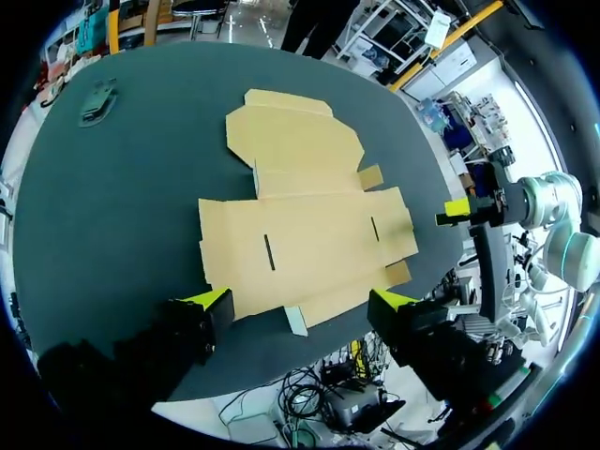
[request] What's the straight distance from the cardboard located at (300, 234) over to the spot at (390, 64)? Answer in a sentence.
[reply] I get 3.667 m.
[request] I need to know: is the cardboard located at (300, 234) over 0.2 m from the camera? Answer yes or no.
[reply] Yes
[request] Depth reading at the spot at (180, 130)? Tell me briefly.
[reply] Looks like 0.229 m.
